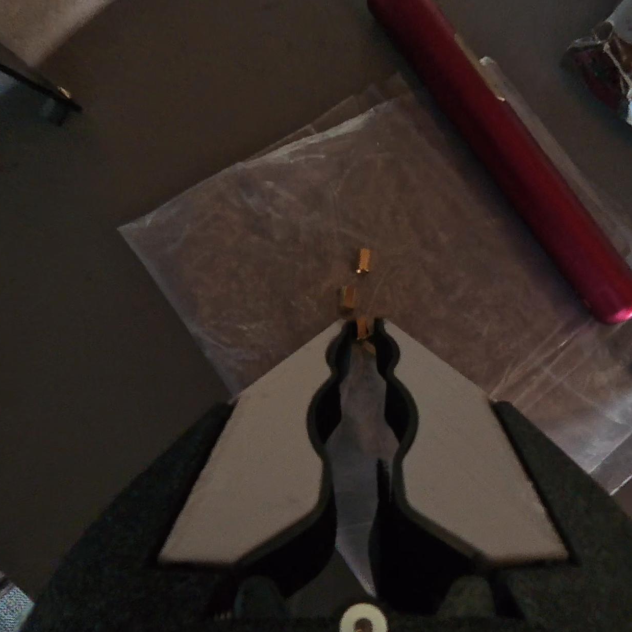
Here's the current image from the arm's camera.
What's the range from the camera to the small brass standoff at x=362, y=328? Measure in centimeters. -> 15.1 cm
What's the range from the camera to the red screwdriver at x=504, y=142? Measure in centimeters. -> 15.7 cm
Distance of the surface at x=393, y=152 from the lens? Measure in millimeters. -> 171 mm
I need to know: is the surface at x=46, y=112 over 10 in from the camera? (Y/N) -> N
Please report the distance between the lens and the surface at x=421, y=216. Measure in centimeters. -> 16.5 cm
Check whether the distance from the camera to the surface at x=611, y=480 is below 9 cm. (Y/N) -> N
